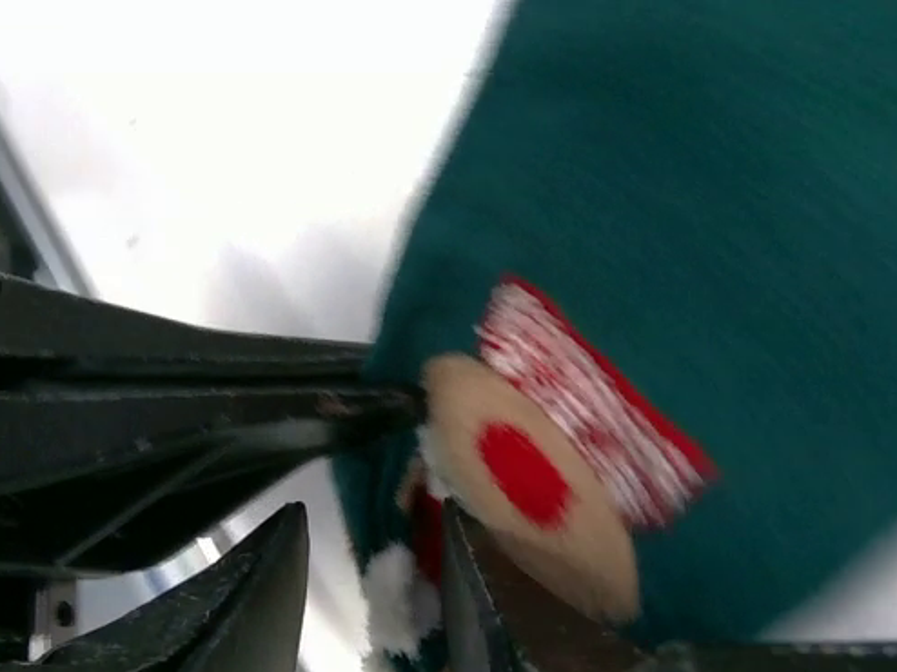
The left/right gap between the gripper fingers and the fabric at pixel (719,182) measures 4 centimeters to the right.
